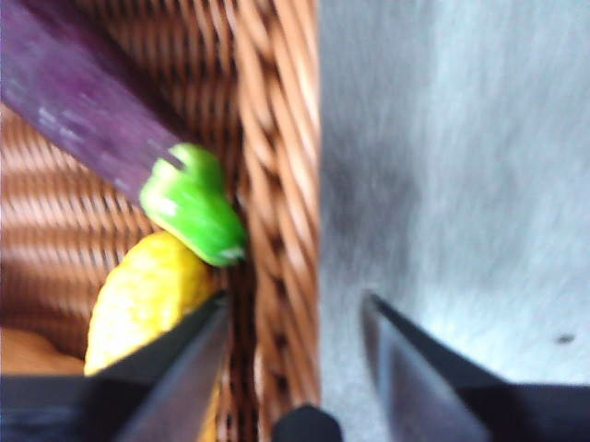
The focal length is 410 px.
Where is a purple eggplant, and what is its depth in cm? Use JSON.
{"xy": [75, 102], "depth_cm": 11.7}
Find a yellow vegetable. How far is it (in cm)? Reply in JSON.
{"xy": [148, 286], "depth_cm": 12.3}
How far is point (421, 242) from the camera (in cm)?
14.2
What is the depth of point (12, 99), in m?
0.13
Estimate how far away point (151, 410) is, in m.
0.07
